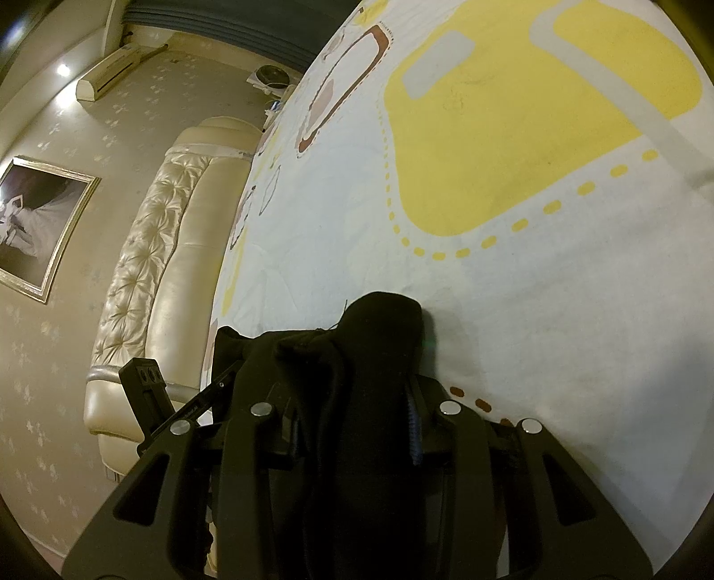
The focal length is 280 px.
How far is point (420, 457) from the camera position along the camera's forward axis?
0.202 ft

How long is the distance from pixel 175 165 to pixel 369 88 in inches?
57.91

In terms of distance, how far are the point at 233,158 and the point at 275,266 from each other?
131.1 centimetres

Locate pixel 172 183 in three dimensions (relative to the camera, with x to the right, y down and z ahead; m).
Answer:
(-0.972, -0.545, 1.142)

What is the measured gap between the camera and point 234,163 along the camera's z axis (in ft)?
4.206

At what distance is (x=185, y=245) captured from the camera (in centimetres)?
104.7

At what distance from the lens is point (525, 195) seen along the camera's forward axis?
79 mm

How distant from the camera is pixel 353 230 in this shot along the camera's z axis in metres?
0.179

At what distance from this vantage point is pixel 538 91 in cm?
7.4

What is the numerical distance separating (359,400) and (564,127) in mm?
123

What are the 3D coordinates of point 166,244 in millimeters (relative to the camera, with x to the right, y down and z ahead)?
(-863, -191, 1024)

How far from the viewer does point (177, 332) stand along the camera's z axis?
90.5 centimetres

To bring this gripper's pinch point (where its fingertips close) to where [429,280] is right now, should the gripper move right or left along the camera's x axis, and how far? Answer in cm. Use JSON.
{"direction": "right", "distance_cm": 2.9}

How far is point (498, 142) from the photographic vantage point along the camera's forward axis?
0.092 m

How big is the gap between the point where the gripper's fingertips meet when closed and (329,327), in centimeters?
4.9

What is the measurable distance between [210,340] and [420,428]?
978 mm

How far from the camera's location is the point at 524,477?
0.046 m

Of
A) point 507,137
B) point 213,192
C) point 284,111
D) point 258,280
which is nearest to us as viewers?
point 507,137

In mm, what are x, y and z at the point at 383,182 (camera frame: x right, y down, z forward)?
(17, -64, 161)

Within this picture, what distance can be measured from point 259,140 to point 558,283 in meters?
1.763

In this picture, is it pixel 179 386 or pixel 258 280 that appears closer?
pixel 258 280

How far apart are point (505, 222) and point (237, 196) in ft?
4.499

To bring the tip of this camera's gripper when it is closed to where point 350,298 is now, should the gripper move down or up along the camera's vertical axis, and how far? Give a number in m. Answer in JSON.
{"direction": "up", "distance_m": 0.030}

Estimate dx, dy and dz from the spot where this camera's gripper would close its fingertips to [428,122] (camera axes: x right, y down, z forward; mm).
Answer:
(41, -132, 7)

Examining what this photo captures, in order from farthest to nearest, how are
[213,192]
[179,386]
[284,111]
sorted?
[213,192], [284,111], [179,386]

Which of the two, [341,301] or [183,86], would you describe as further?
[183,86]

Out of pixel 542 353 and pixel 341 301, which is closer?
pixel 542 353
